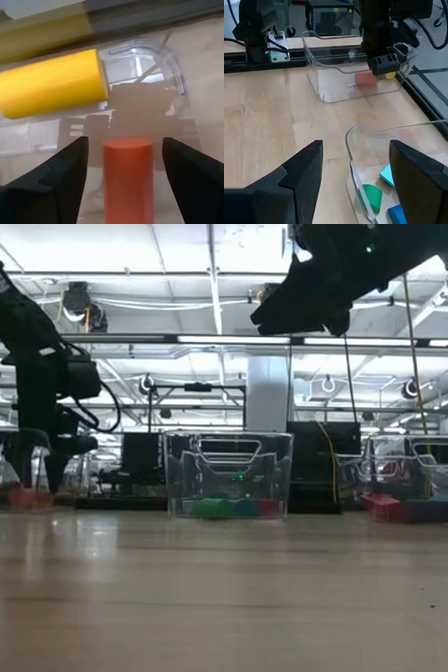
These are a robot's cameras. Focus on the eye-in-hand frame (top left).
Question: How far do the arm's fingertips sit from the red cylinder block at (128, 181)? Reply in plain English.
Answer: The red cylinder block at (128, 181) is located 0.7 inches from the end effector's fingertips.

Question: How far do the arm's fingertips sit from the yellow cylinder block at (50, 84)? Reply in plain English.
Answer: The yellow cylinder block at (50, 84) is located 2.0 inches from the end effector's fingertips.

